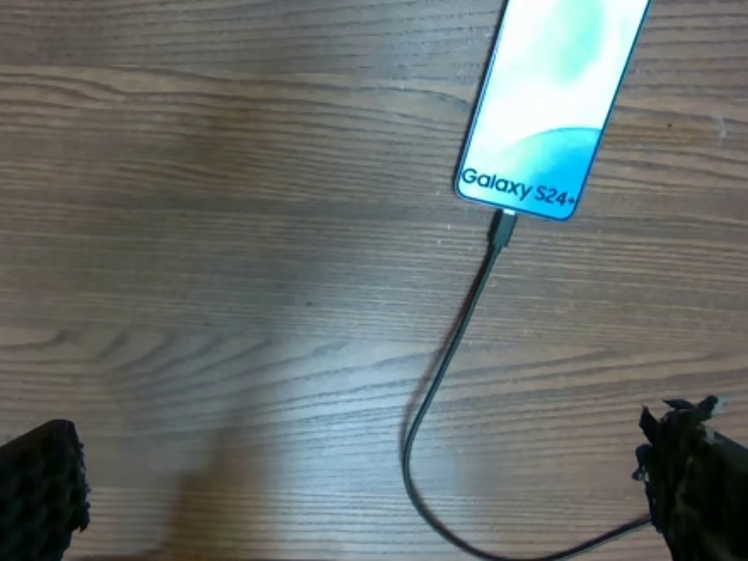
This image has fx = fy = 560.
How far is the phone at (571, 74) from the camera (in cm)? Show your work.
Physical size ≈ 7.4 cm
Opposite edges: (494, 52), (618, 88)
Apparent size = sqrt((618 - 494)^2 + (88 - 52)^2) = 129 px
Depth = focal length * physical size / apparent size = 560 * 7.4 / 129 = 32.1 cm
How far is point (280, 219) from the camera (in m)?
0.34
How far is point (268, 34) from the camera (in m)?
0.31
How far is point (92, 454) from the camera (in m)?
0.39
